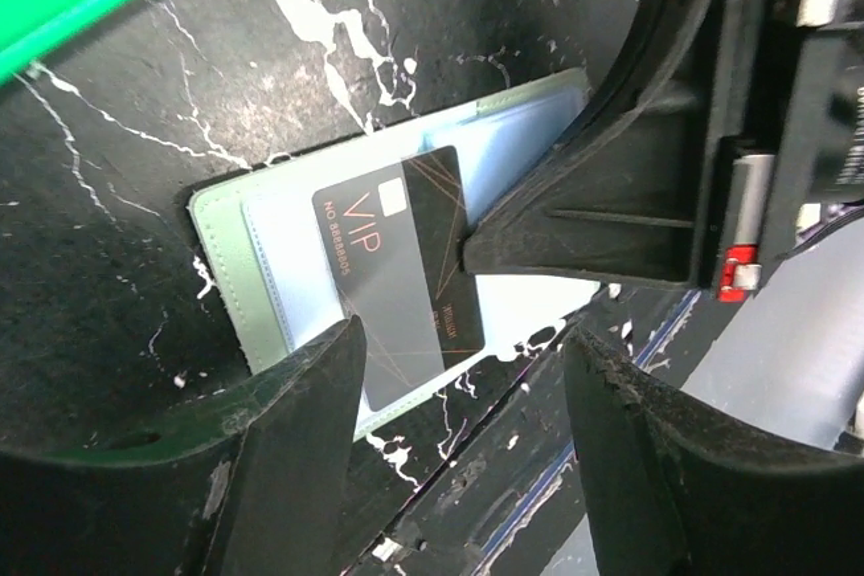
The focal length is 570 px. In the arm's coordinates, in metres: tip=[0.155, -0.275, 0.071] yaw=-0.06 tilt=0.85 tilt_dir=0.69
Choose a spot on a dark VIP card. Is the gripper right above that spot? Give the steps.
Dark VIP card: pixel (390, 219)
Spot straight below the gripper: (357, 276)
Gap right in the image ≈ 0.014 m
Gap up in the image ≈ 0.018 m
Image right, in the arm's axes = (cos(yaw), sin(yaw)) = (cos(-0.06), sin(-0.06)) = (0.998, -0.060)
Image up, in the arm's axes = (-sin(yaw), cos(yaw)) = (0.060, 0.998)
Move = gap right × image right + gap up × image up = 0.014 × (0.998, -0.060) + 0.018 × (0.060, 0.998) = (0.015, 0.017) m
Goal = tip + move = (0.155, -0.275) + (0.015, 0.017) = (0.170, -0.258) m
Distance to move = √(0.015² + 0.017²) = 0.023 m
Lined up (within 0.02 m)? 0.023 ≥ 0.02, so no
